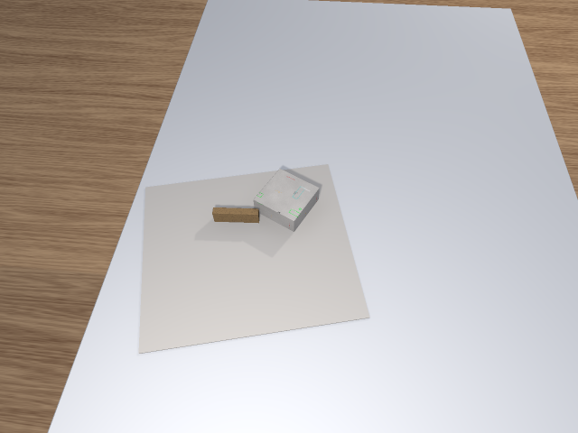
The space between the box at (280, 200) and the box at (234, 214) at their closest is 0.006 m.
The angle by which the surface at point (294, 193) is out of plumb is 90°.
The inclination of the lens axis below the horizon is 56°.
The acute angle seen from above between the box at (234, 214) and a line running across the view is 2°.
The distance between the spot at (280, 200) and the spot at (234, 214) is 0.077 m.
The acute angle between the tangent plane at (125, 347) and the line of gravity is 90°.
